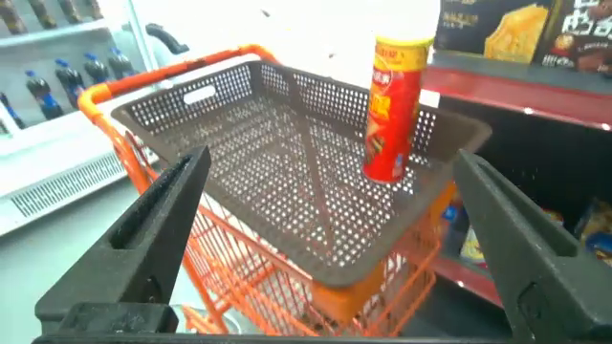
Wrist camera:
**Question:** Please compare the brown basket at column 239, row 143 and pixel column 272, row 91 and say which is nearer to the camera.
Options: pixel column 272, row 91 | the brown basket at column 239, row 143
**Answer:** the brown basket at column 239, row 143

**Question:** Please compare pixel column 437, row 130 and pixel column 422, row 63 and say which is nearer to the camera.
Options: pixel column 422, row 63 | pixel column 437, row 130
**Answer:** pixel column 422, row 63

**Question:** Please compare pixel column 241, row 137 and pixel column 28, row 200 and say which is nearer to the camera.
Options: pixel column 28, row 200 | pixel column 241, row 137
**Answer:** pixel column 241, row 137

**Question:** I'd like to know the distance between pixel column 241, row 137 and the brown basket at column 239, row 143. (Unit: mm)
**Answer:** 23 millimeters

